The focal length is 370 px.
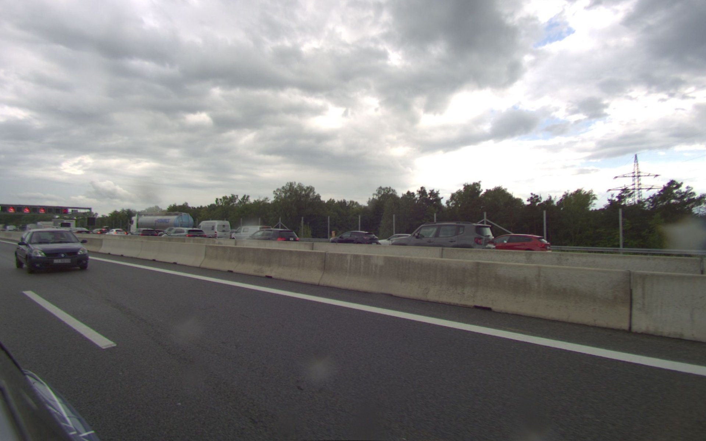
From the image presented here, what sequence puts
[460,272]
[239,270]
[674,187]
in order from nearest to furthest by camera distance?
[460,272]
[239,270]
[674,187]

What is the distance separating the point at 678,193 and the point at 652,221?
7032 mm

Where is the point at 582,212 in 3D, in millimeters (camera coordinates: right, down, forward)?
(37668, -1089, 58866)

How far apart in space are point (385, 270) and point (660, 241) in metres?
57.1

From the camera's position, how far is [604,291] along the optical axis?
5.27m

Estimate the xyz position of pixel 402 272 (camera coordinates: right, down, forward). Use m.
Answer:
(1.13, 1.07, 7.51)

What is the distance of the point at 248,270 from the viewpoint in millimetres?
10879

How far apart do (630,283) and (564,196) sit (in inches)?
2583

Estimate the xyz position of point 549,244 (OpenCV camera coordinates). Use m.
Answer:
(10.15, 1.23, 18.40)

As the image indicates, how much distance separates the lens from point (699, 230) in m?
53.7

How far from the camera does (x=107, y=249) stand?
2001 cm

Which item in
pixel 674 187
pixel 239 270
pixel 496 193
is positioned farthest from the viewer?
pixel 496 193

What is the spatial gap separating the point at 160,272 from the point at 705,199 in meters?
67.0

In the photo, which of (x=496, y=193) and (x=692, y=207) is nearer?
(x=692, y=207)

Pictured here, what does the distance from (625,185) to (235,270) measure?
6352 cm

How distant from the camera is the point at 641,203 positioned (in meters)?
64.8

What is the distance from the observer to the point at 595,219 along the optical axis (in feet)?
196

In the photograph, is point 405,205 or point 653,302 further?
point 405,205

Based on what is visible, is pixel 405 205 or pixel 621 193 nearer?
pixel 621 193

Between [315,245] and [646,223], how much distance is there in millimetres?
56886

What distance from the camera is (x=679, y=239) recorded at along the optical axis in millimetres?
51479

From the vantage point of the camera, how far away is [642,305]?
4948 millimetres

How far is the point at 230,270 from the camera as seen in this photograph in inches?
452
